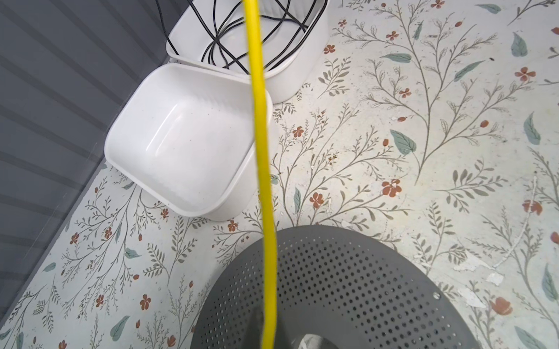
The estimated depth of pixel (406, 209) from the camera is 24.7 centimetres.
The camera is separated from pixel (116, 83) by 45.9 centimetres.
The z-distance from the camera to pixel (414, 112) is 28.2 centimetres.
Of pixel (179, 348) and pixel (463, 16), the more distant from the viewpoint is pixel (463, 16).
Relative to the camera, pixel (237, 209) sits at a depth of 28.9 centimetres.
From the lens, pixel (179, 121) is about 40.2 centimetres away.
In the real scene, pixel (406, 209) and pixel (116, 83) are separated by 52.2 centimetres, point to point.
